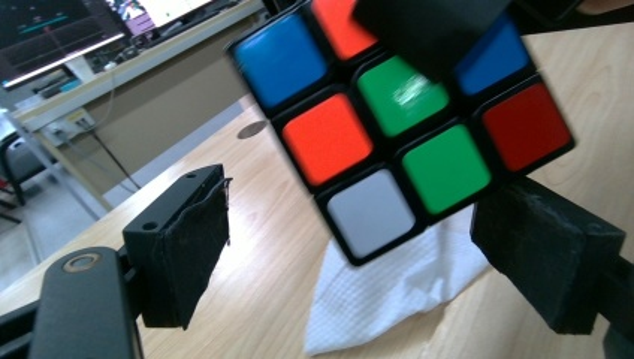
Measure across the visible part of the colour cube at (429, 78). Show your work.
Real size: about 4.6 cm
Opposite edges: (289, 158), (517, 29)
Size in pixels = sqrt((517 - 289)^2 + (158 - 29)^2) = 262 px
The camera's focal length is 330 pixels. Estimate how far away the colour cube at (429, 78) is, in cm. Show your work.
Distance = focal length * real size / size in pixels = 330 * 4.6 / 262 = 5.8 cm
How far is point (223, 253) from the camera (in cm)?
28.9
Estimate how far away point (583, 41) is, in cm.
35.1
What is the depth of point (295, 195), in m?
0.32
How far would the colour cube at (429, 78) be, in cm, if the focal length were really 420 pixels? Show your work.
Distance = focal length * real size / size in pixels = 420 * 4.6 / 262 = 7.4 cm
